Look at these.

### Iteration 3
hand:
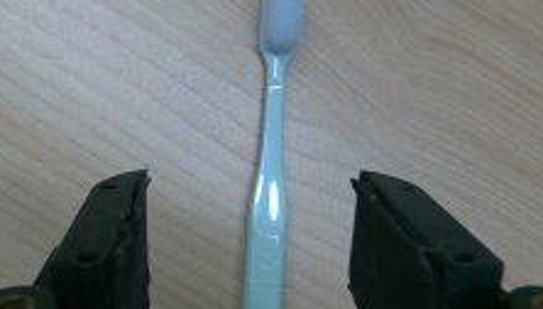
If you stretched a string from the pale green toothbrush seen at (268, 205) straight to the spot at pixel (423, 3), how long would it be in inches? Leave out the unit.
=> 3.5

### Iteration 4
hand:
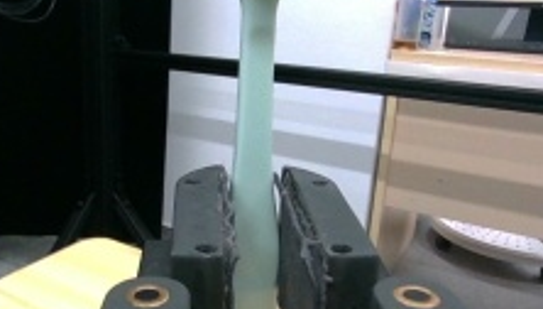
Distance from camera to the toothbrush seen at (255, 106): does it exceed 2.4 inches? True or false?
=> true
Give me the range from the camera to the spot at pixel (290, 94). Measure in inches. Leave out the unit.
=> 59.8

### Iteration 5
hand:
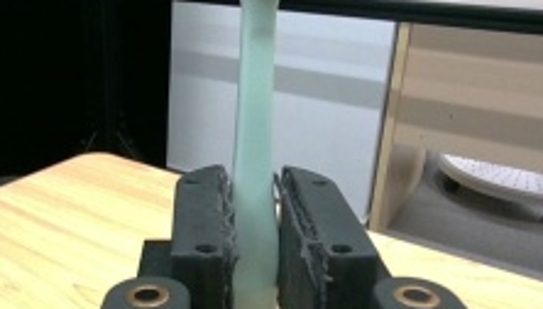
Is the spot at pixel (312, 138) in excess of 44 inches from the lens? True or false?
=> true
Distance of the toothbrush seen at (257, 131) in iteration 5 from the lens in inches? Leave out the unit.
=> 4.1

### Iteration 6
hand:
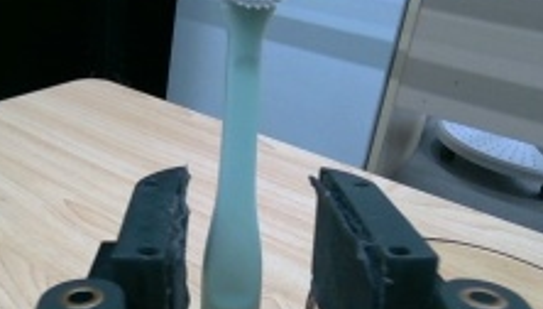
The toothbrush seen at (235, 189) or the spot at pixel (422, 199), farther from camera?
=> spot at pixel (422, 199)
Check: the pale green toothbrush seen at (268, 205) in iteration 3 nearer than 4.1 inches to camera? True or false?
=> false
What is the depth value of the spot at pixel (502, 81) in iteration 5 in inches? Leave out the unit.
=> 52.6
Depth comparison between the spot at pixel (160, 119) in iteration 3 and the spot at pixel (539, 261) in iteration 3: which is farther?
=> spot at pixel (539, 261) in iteration 3
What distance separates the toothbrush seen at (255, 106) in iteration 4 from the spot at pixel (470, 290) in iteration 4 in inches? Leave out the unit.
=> 70.7
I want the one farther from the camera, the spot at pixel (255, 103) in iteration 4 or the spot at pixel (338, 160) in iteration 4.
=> spot at pixel (338, 160) in iteration 4
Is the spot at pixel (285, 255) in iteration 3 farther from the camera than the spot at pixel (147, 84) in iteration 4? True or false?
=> false
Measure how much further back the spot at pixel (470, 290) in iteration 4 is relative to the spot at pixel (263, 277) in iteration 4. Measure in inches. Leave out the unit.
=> 64.2
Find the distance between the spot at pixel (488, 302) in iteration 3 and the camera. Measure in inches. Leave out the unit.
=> 2.9
